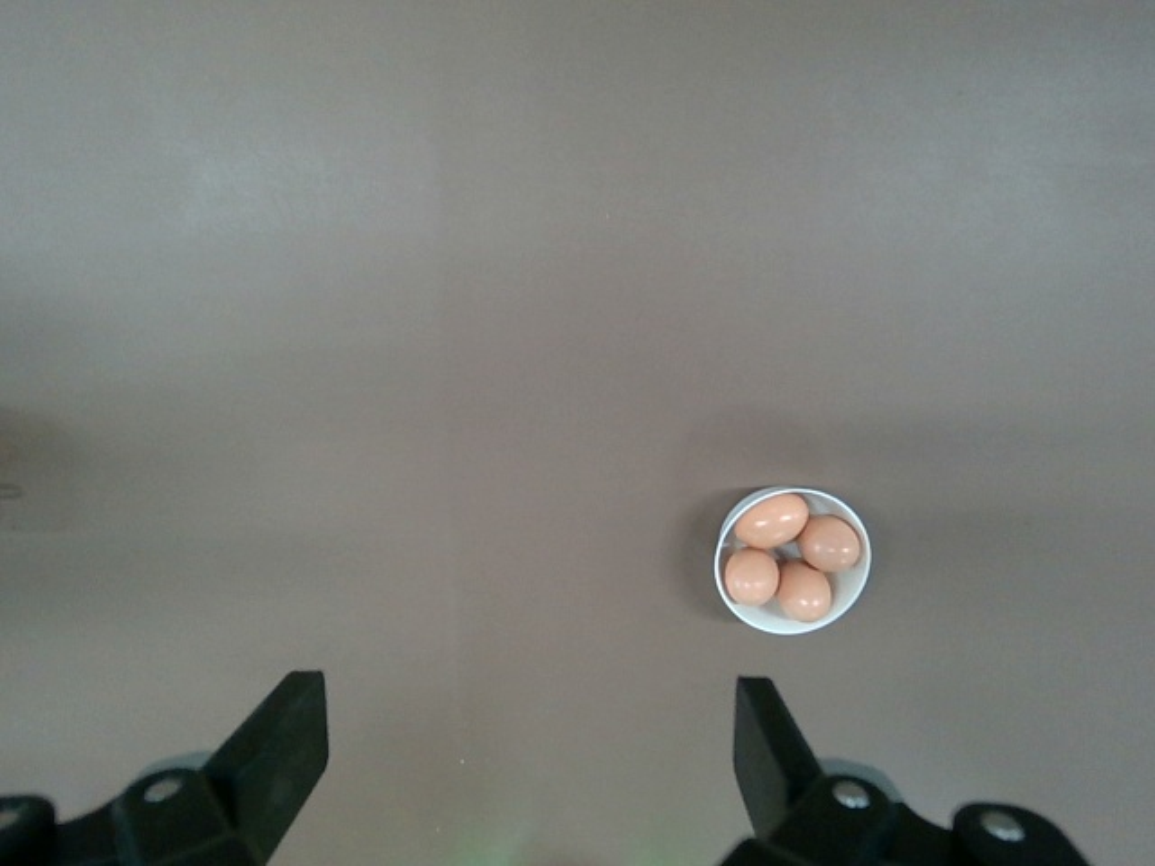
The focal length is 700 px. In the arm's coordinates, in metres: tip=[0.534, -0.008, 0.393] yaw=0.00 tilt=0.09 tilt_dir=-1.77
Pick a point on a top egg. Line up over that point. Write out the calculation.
Top egg: pixel (776, 522)
Where the gripper would land: (571, 411)
Error right in the picture ≈ 0.155 m
Error up in the picture ≈ -0.080 m
Picture right, in the arm's axes = (cos(yaw), sin(yaw)) = (cos(0.00), sin(0.00)) = (1.000, 0.000)
Picture up, in the arm's axes = (-sin(yaw), cos(yaw)) = (0.000, 1.000)
Move = error right × picture right + error up × picture up = 0.155 × (1.000, 0.000) + (-0.080) × (0.000, 1.000) = (0.155, -0.080) m
New position = tip + move = (0.534, -0.008) + (0.155, -0.080) = (0.689, -0.088) m
Distance to move = √(0.155² + (-0.080)²) = 0.174 m
Lined up already (within 0.02 m)? 0.174 ≥ 0.02, so no
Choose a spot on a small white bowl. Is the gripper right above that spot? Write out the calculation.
Small white bowl: pixel (767, 617)
Where the gripper would land: (571, 411)
Error right in the picture ≈ 0.151 m
Error up in the picture ≈ -0.158 m
Picture right, in the arm's axes = (cos(yaw), sin(yaw)) = (cos(0.00), sin(0.00)) = (1.000, 0.000)
Picture up, in the arm's axes = (-sin(yaw), cos(yaw)) = (0.000, 1.000)
Move = error right × picture right + error up × picture up = 0.151 × (1.000, 0.000) + (-0.158) × (0.000, 1.000) = (0.151, -0.158) m
New position = tip + move = (0.534, -0.008) + (0.151, -0.158) = (0.685, -0.166) m
Distance to move = √(0.151² + (-0.158)²) = 0.219 m
Lined up (within 0.02 m)? 0.219 ≥ 0.02, so no
